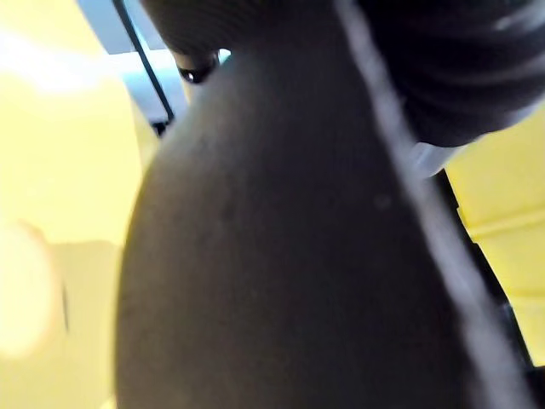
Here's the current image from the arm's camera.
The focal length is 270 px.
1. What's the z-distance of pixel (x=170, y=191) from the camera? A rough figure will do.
6 centimeters
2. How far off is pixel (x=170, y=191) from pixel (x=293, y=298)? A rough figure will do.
4 centimeters
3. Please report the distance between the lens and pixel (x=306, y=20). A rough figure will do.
5 centimeters
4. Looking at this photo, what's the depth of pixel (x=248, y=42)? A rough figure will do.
5 centimeters
